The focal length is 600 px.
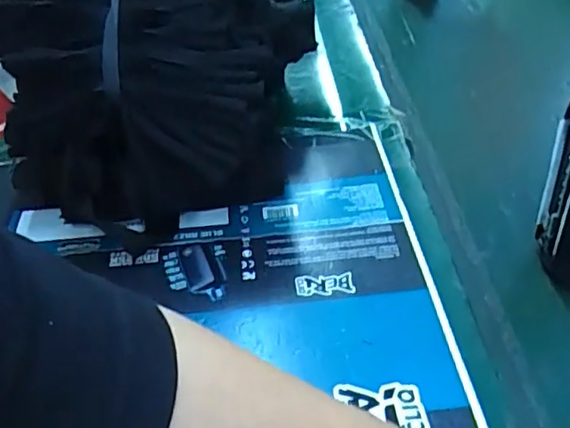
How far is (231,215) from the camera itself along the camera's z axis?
1.609 feet

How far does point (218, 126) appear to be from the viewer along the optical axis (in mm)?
408

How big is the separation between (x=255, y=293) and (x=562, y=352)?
8.21 inches

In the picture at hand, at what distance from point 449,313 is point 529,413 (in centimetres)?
7.9

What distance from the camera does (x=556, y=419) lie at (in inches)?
14.29

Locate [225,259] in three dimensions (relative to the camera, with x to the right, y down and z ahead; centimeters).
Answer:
(-4.6, 3.6, 46.0)

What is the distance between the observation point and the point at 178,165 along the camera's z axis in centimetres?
43.0

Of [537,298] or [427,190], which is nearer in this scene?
[537,298]

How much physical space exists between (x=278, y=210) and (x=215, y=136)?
0.104 meters

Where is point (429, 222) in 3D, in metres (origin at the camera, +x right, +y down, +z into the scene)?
(0.111, 0.007, 0.476)

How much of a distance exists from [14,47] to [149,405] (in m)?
0.327

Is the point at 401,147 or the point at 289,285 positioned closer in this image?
the point at 289,285

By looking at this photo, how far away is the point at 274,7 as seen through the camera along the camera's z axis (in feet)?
1.871

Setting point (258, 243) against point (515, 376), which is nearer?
point (515, 376)

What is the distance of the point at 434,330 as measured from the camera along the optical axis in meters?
0.400

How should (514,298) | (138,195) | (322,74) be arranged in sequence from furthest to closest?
(322,74)
(138,195)
(514,298)

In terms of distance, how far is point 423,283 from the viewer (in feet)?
1.411

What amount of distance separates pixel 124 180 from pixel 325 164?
0.178m

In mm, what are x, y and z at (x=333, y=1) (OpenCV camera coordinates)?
(57, -254, 738)

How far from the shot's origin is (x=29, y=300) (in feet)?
0.517

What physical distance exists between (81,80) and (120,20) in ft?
0.166

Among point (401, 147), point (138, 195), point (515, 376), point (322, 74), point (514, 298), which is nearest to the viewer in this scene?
point (515, 376)

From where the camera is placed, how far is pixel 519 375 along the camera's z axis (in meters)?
0.382
